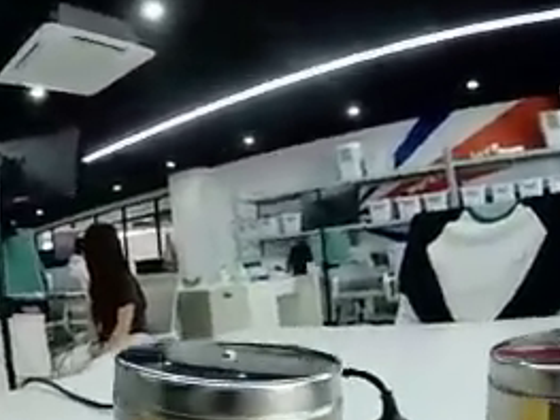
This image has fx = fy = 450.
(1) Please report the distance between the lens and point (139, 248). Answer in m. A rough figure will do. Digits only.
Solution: 5.6
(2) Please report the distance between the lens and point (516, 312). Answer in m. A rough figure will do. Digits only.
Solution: 0.8
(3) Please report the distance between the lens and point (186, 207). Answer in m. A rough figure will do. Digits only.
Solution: 5.7
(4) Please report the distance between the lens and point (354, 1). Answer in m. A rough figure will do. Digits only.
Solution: 3.4
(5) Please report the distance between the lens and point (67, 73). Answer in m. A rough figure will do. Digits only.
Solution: 3.1
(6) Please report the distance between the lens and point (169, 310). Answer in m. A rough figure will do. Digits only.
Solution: 2.5
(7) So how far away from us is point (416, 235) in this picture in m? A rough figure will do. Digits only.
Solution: 1.1
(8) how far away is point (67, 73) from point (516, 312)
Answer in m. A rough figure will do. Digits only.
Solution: 3.3
